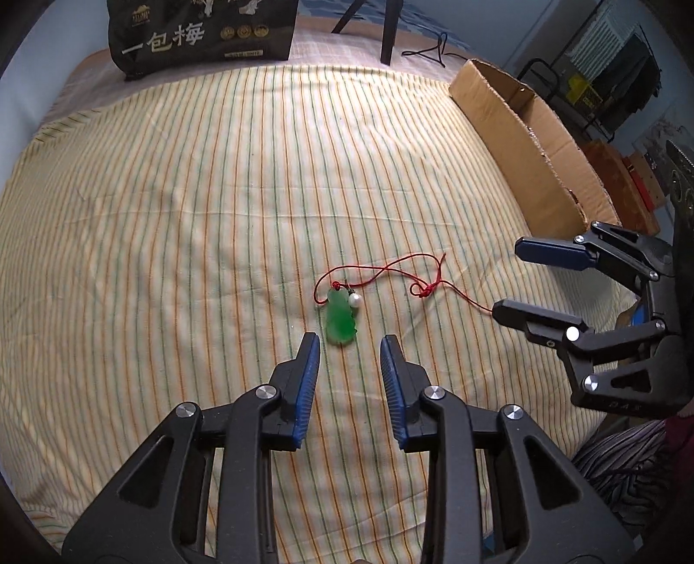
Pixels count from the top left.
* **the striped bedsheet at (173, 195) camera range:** 5.8 inches
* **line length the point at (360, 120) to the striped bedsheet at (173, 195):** 6.6 inches
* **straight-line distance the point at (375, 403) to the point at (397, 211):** 5.0 inches
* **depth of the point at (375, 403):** 5.4 inches
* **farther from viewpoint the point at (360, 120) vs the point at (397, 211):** The point at (360, 120)
